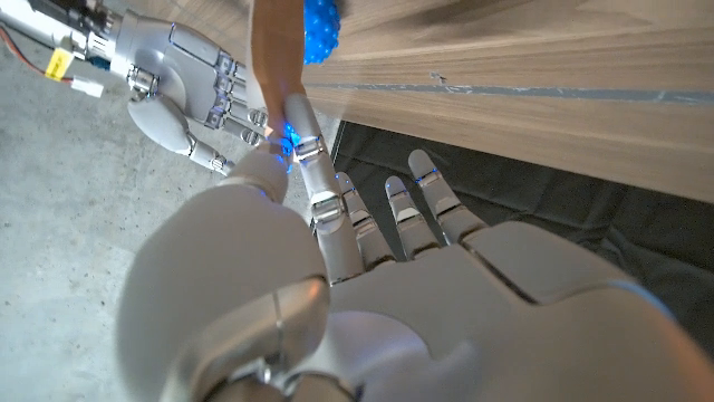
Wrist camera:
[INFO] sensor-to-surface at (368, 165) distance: 81.7 centimeters
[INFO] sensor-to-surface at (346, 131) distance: 92.1 centimeters
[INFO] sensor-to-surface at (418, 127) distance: 54.5 centimeters
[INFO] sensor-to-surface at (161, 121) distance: 26.4 centimeters
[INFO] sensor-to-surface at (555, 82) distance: 21.7 centimeters
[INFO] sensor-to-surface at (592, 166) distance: 35.8 centimeters
